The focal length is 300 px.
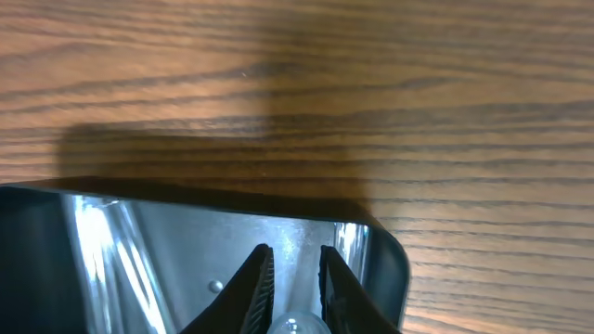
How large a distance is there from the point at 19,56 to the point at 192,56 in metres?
0.097

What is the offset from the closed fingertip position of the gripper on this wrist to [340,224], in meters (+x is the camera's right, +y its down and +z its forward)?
(0.021, -0.002, 0.054)

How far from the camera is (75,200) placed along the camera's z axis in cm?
16.5

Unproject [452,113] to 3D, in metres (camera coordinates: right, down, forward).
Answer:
(0.072, -0.026, 0.141)

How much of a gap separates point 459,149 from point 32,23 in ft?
0.736

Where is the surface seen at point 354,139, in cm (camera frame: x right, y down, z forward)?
(2.8, -1.5, 14.8)

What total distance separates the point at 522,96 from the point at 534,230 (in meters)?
0.066

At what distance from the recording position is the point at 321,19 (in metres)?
0.139

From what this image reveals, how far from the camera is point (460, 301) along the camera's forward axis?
0.526 feet

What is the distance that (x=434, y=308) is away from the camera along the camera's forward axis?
16.3 centimetres

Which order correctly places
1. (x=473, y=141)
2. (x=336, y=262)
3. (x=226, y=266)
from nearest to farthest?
1. (x=336, y=262)
2. (x=473, y=141)
3. (x=226, y=266)

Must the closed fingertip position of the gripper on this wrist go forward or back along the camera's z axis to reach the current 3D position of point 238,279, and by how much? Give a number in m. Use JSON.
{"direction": "back", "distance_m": 0.020}

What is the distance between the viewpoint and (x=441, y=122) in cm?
14.2

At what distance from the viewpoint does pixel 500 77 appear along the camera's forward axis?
0.444ft

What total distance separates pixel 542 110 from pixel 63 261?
0.255 metres

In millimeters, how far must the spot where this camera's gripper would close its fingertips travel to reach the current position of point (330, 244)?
60

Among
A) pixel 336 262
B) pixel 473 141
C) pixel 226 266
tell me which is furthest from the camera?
pixel 226 266

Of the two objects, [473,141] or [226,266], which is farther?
[226,266]

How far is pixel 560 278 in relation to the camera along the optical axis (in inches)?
5.96

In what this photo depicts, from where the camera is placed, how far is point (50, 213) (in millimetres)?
159

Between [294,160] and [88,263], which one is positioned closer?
[294,160]

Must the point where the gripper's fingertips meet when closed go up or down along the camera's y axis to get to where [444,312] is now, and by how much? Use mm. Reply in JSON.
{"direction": "down", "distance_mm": 48}

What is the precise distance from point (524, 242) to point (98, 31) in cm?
23.9

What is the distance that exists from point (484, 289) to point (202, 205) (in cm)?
15.3

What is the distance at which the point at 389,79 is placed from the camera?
141mm

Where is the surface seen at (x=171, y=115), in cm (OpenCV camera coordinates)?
(-6.5, -2.8, 15.7)
